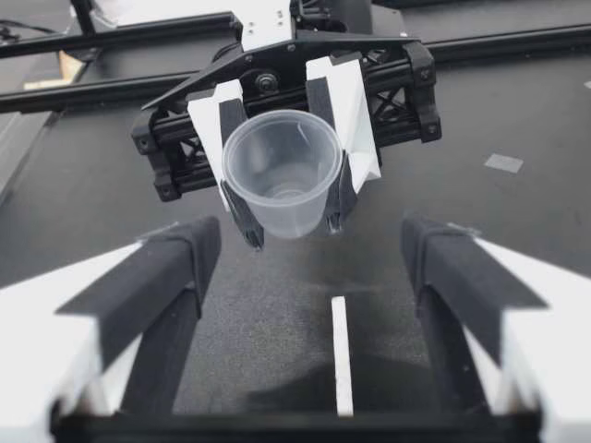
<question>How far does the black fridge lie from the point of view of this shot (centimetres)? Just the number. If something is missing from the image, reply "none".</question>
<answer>none</answer>
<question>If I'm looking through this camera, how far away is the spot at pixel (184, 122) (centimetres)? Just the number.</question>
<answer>30.8</answer>
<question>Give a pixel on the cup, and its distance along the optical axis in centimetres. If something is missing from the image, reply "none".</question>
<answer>(282, 171), 25.5 centimetres</answer>
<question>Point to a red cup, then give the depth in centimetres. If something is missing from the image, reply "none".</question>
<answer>none</answer>
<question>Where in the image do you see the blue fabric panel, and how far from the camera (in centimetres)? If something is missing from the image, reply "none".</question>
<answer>none</answer>
